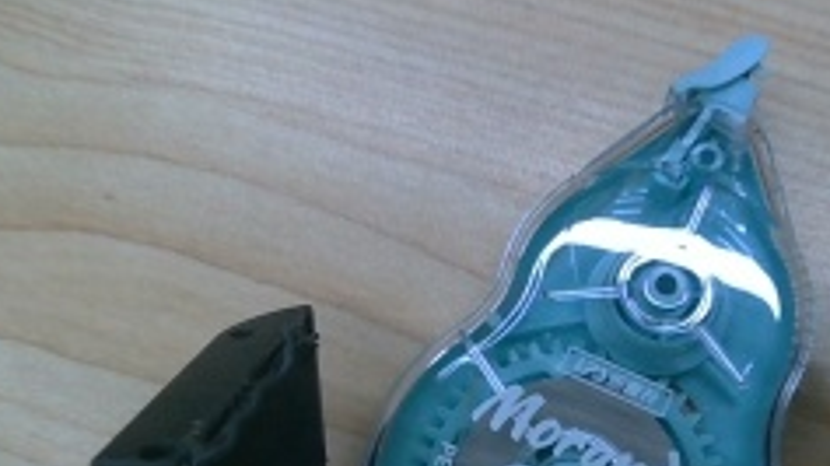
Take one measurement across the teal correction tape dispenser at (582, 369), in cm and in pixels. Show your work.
Real size ≈ 4.6 cm
Edges: (428, 351), (790, 394)
Size in the image = √((790 - 428)² + (394 - 351)²) = 365 px
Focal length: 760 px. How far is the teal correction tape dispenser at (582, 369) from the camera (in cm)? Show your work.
Depth = focal length · real size / size in the image = 760 · 4.6 / 365 = 9.6 cm
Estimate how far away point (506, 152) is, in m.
0.117
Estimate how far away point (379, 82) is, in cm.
12.1
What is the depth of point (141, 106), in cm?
12.1
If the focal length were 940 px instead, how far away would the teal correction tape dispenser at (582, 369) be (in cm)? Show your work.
Depth = focal length · real size / size in the image = 940 · 4.6 / 365 = 11.8 cm
